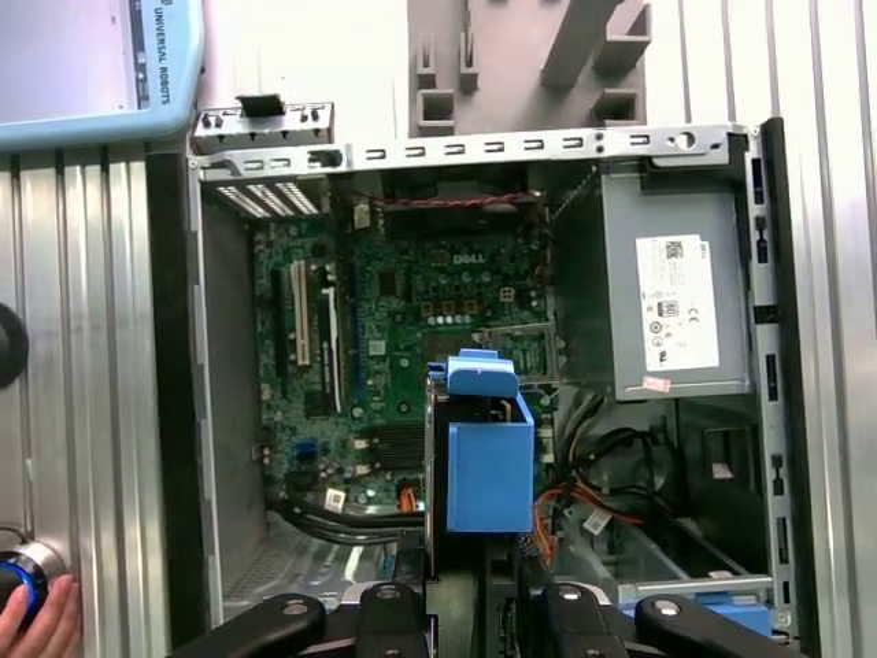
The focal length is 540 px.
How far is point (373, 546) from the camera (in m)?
0.404
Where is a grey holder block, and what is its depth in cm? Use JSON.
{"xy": [433, 102], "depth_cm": 44.0}
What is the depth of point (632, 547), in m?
0.408
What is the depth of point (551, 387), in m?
0.456
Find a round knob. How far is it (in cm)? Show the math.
Pixel: (14, 335)
Endpoints: (14, 313), (14, 380)
Span in the image = 380 − 313 = 67 px
Physical span ≈ 5.9 cm
Depth = focal length × physical span ÷ span in the image = 540 × 5.9 ÷ 67 = 47.6 cm
